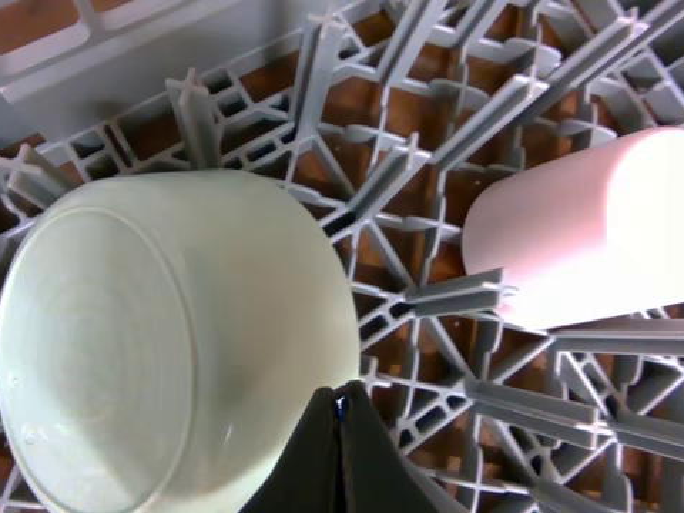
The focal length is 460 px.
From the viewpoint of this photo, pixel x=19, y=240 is 20 cm away.
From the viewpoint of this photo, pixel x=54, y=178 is 14 cm away.
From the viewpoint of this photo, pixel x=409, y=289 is 22 cm away.
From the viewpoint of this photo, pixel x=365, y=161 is 23 cm away.
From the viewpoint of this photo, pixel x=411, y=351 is 21 cm away.
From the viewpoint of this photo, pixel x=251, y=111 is 22 cm away.
